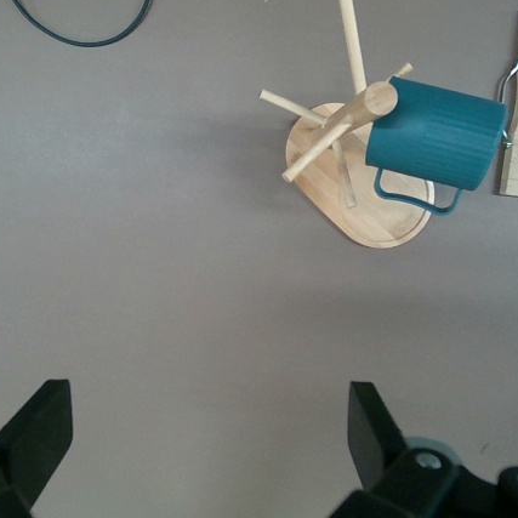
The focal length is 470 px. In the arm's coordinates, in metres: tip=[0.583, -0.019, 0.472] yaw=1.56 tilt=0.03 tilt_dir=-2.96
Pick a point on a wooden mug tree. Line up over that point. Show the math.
Wooden mug tree: pixel (330, 132)
Where the gripper would land: (234, 258)
Gap right in the picture ~ 0.086 m
Gap up in the picture ~ 0.129 m
Picture right, in the arm's axes = (cos(yaw), sin(yaw)) = (cos(1.56), sin(1.56)) = (0.011, 1.000)
Picture up, in the arm's axes = (-sin(yaw), cos(yaw)) = (-1.000, 0.011)
Move = gap right * picture right + gap up * picture up = 0.086 * (0.011, 1.000) + 0.129 * (-1.000, 0.011) = (-0.128, 0.087) m
Target = tip + move = (0.583, -0.019) + (-0.128, 0.087) = (0.455, 0.068) m
Length of the move = sqrt((-0.128)**2 + 0.087**2) = 0.155 m
Already lined up (within 0.02 m)? 0.155 >= 0.02, so no
